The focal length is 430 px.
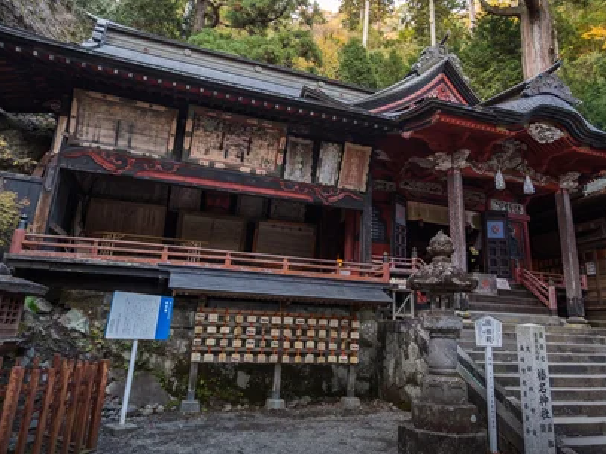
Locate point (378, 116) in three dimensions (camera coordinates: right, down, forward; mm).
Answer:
(1864, -2684, 10181)

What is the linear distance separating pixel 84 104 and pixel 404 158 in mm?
8114

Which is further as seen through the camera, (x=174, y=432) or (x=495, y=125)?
(x=495, y=125)

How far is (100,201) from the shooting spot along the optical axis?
12.6 metres

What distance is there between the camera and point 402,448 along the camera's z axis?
5254mm

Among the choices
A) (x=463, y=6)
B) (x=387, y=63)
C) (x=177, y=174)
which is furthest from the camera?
(x=463, y=6)

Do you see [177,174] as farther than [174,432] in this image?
Yes

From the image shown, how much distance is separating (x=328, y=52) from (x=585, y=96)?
2247 centimetres

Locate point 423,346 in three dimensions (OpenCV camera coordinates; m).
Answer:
(2.26, 2.21, 7.84)

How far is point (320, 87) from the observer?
53.4ft

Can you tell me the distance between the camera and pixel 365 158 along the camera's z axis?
11.3 metres

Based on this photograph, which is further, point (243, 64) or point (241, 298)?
point (243, 64)

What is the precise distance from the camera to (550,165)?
12128 mm

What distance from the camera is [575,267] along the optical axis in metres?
11.3

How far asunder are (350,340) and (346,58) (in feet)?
61.2

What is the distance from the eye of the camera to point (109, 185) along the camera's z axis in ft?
42.0

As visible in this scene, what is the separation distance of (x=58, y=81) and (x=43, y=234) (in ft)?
10.7

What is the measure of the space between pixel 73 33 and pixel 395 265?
1661cm

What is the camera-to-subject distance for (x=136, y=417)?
7.57 meters

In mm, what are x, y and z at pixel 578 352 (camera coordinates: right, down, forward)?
(5348, 2421, 7943)

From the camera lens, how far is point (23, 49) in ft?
26.9

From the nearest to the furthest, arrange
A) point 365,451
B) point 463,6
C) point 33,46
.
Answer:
point 365,451, point 33,46, point 463,6

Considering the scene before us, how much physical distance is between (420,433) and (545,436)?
1347mm
